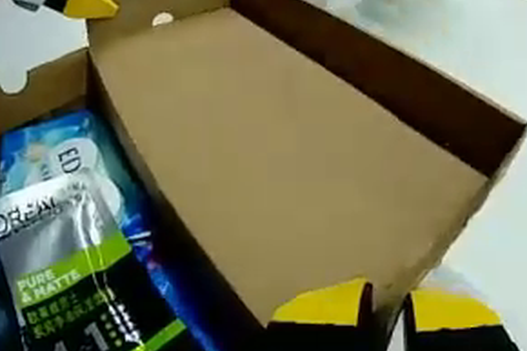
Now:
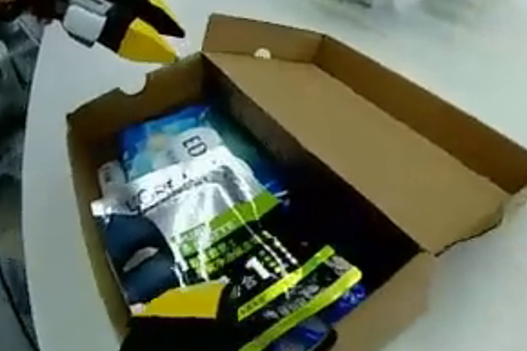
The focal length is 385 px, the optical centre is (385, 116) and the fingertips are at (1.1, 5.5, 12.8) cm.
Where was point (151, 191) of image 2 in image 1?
[6, 218]
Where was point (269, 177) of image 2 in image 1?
[136, 210]
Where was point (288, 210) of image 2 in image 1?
[147, 257]
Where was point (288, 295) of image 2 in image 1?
out of view
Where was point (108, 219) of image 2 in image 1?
out of view
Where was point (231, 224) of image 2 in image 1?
[76, 273]
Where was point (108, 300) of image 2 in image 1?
out of view
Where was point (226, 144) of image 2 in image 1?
[103, 161]
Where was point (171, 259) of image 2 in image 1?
[10, 308]
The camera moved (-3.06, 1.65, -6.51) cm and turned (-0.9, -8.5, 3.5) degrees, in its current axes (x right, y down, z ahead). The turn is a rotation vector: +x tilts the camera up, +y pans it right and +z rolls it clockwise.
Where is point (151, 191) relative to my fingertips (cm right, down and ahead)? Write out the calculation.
Same point in image 1: (6, 218)
Lens distortion: too large to triangulate
Depth ≈ 23.1 cm
Right of the camera ≈ -16.5 cm
Down from the camera ≈ 5.3 cm
Offset = (right, down, depth) − fingertips = (-16.5, 5.3, 23.1) − (1.1, 5.5, 12.8) = (-17.6, -0.2, 10.3) cm
If I closed now, would that point be between the fingertips? no
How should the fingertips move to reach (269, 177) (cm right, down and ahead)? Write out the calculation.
Same point in image 1: (136, 210)
Lens distortion: too large to triangulate
Depth ≈ 28.0 cm
Right of the camera ≈ -8.8 cm
Down from the camera ≈ 4.6 cm
Offset = (right, down, depth) − fingertips = (-8.8, 4.6, 28.0) − (1.1, 5.5, 12.8) = (-9.9, -0.9, 15.2) cm
If I closed now, would that point be between the fingertips? no
